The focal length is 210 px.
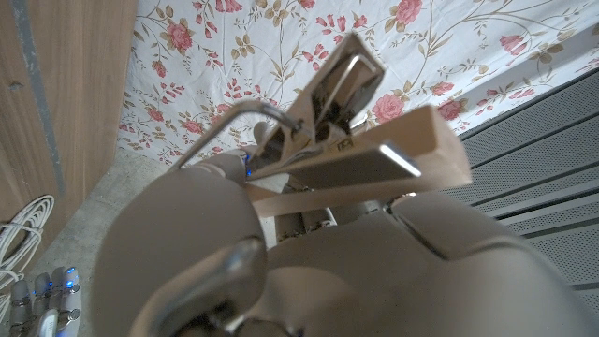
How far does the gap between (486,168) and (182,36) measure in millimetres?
1522

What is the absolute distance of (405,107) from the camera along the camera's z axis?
56.8cm

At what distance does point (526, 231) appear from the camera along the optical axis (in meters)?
1.02

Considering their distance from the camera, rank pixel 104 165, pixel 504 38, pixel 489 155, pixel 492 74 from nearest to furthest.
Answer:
pixel 504 38 → pixel 492 74 → pixel 104 165 → pixel 489 155

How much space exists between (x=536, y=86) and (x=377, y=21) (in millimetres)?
412

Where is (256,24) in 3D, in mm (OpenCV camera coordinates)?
(-86, -310, 472)

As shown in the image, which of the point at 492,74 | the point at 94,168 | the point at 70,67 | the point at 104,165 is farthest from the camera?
the point at 104,165

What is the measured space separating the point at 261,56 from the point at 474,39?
1.542 feet

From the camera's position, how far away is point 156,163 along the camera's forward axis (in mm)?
911

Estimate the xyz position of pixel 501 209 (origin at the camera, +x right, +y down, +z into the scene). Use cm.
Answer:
(106.3, 16.8, 107.2)

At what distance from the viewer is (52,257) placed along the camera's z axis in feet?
2.14

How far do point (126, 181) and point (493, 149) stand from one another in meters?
1.84

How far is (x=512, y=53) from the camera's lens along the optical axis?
0.44 m

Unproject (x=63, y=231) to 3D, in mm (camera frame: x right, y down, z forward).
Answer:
(-768, 177, 690)

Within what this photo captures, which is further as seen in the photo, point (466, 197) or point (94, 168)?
point (466, 197)

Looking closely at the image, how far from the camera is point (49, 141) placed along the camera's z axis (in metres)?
0.40

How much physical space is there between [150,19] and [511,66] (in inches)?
33.29

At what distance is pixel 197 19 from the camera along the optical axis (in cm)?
47.6

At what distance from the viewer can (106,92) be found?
1.676 ft

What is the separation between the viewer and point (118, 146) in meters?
0.82

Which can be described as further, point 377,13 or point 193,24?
point 193,24

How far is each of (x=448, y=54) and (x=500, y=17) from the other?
8.9 centimetres

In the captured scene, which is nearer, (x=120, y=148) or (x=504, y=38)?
(x=504, y=38)
